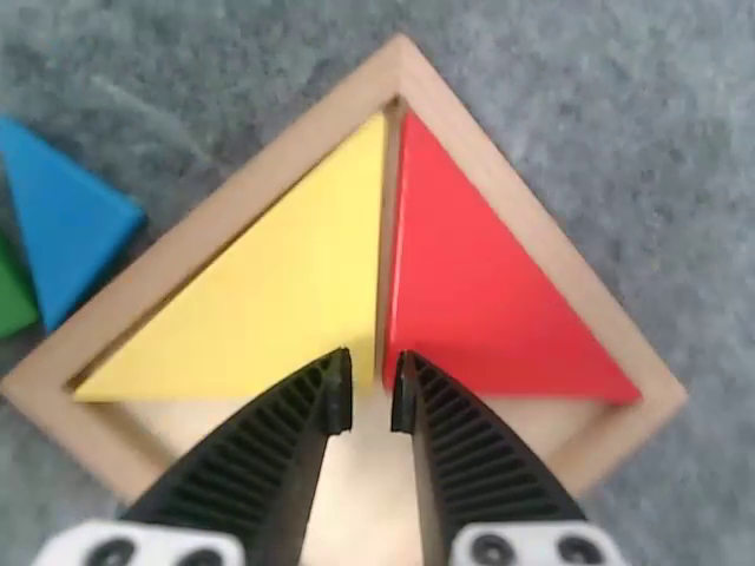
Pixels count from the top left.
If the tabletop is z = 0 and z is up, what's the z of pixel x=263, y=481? about 5.3 centimetres
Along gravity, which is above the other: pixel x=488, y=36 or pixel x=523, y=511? pixel x=523, y=511
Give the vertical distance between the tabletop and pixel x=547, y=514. about 6.3 centimetres
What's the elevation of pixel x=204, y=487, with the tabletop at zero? about 5.3 centimetres
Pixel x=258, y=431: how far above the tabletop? about 4.1 centimetres
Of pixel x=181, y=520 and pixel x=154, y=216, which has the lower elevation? pixel x=154, y=216
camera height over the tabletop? about 13.6 centimetres
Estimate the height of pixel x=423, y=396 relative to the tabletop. about 3.2 centimetres
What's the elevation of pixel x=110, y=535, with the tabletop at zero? about 6.5 centimetres
